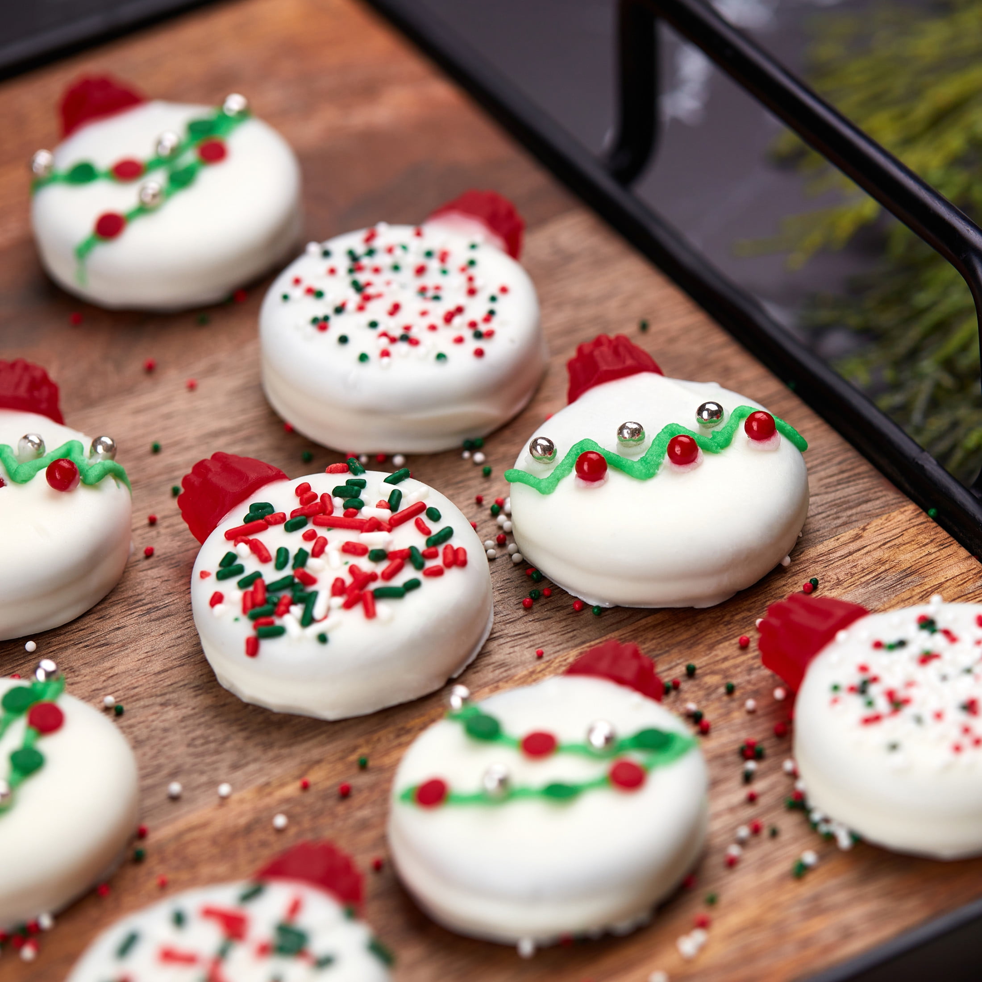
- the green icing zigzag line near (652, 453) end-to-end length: 49 mm
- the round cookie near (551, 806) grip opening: 48 mm
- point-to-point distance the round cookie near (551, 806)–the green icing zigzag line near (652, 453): 74 mm
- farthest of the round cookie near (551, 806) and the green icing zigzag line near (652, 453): the green icing zigzag line
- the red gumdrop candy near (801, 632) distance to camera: 319 mm
